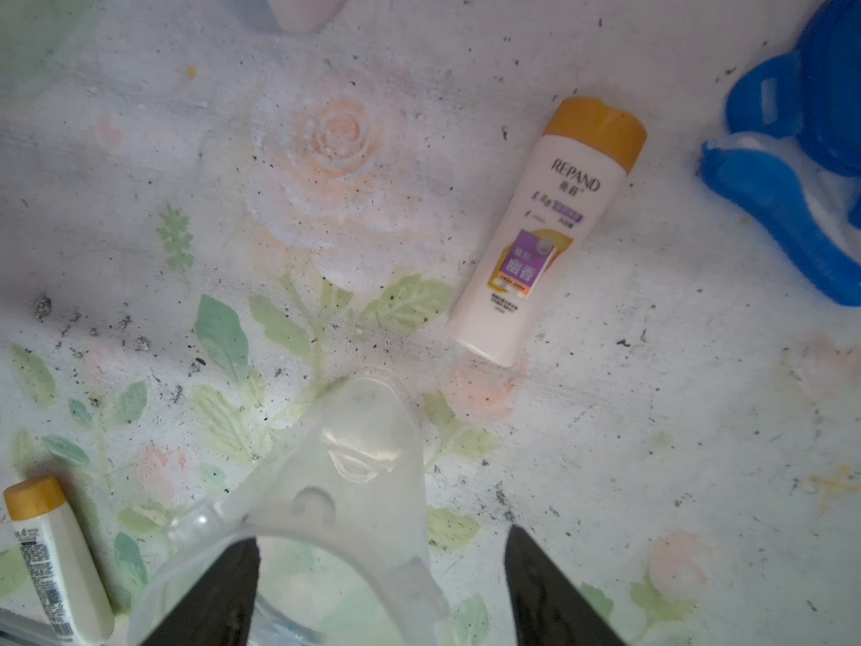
**Question:** does the white bottle at (x=591, y=142) fall within 10cm of gripper tips
Reply YES or NO.
**Answer:** NO

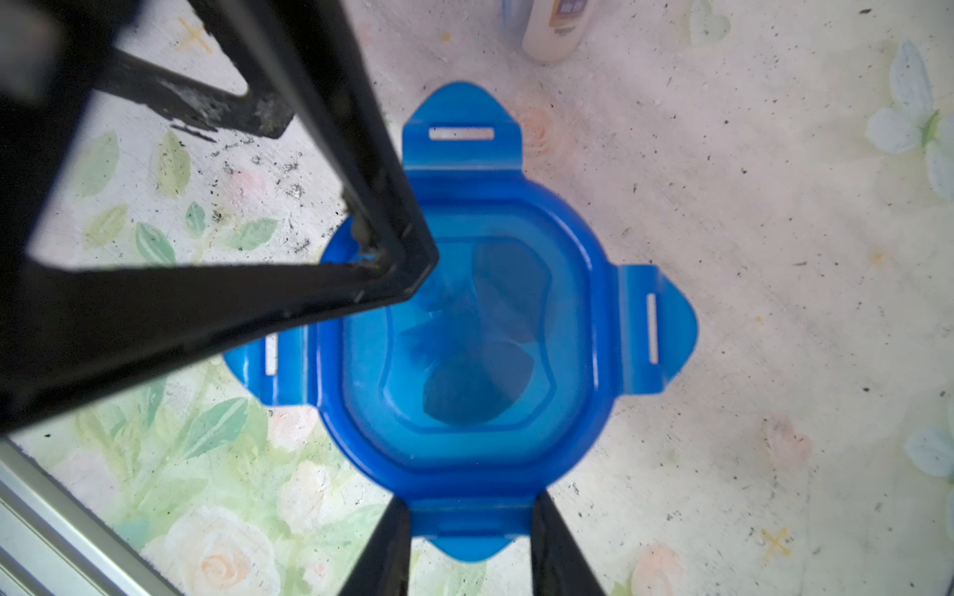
**Question:** does the blue lid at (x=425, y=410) fall within 6cm of gripper tips
Reply YES or NO.
**Answer:** YES

